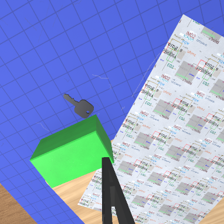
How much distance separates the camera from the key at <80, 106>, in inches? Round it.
8 in.

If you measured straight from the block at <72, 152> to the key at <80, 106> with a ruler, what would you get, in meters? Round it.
Roughly 0.06 m.

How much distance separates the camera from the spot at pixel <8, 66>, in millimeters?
The depth is 183 mm.

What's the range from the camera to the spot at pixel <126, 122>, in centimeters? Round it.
Its depth is about 22 cm.

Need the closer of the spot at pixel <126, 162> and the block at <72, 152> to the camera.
The block at <72, 152> sits closer.

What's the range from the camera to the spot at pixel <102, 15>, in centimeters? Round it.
Depth: 17 cm.

